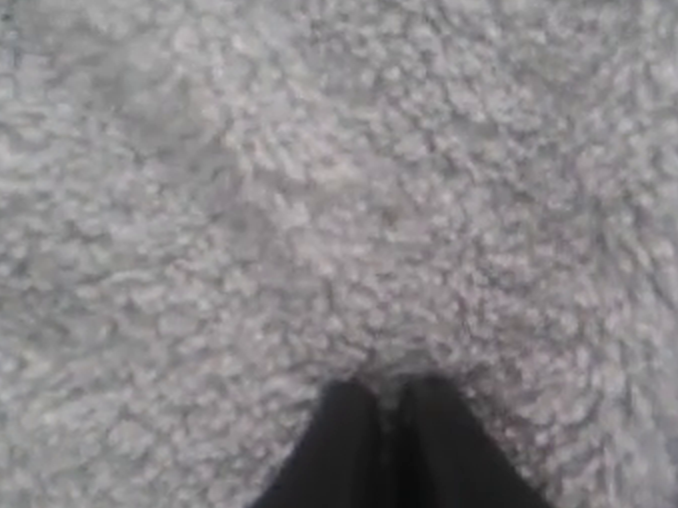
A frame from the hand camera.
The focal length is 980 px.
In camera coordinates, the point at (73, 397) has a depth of 12.4 centimetres.
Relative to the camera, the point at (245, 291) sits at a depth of 12.0 centimetres.
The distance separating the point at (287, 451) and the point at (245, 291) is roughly 2.1 centimetres.
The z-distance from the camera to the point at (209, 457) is 12.4 centimetres.
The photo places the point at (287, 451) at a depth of 12.4 centimetres.
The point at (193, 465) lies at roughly 12.4 centimetres from the camera.
